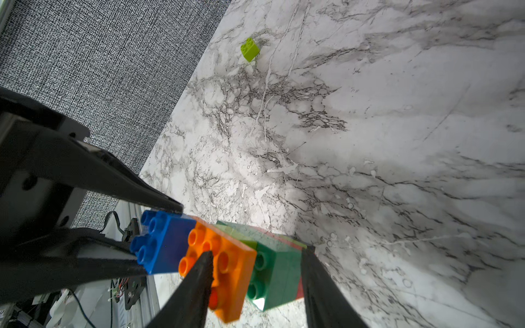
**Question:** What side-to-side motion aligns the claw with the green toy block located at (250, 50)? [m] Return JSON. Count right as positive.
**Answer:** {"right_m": -0.015}

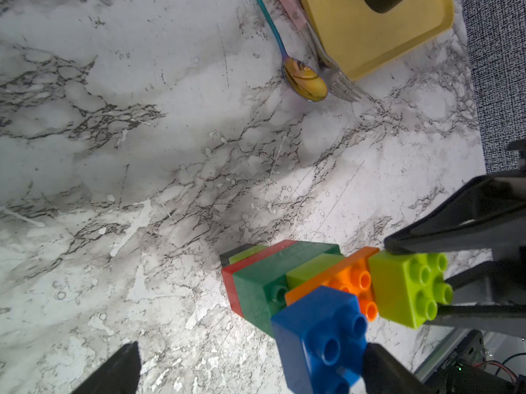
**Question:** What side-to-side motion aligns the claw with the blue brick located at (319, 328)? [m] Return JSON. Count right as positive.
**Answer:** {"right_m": 0.024}

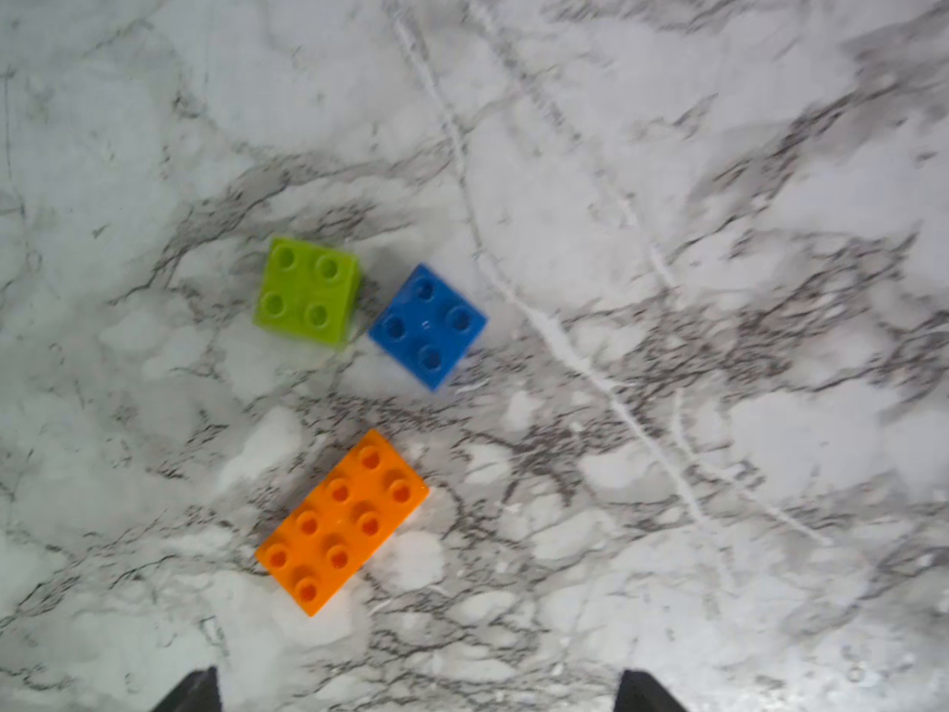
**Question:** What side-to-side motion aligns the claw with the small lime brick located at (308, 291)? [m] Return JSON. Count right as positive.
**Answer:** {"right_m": -0.036}

